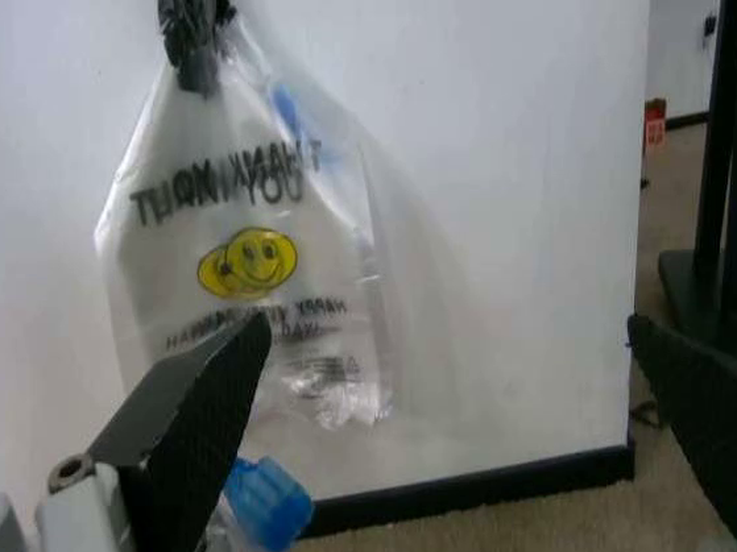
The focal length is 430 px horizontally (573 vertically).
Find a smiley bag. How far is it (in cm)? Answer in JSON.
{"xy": [237, 214], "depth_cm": 52.4}
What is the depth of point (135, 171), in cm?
45.9
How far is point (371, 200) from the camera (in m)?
0.54
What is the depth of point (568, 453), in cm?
66.4
